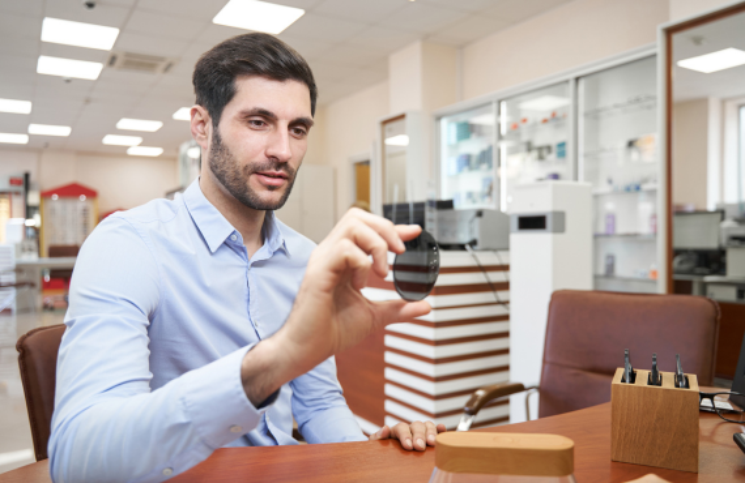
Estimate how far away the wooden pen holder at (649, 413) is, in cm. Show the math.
Opposite edges: (662, 371), (662, 467)
True size: about 14.7 cm
Apparent size = 467 - 371 = 96 px
Focal length: about 530 px
Distance from the camera = focal length * true size / apparent size = 530 * 14.7 / 96 = 81.2 cm
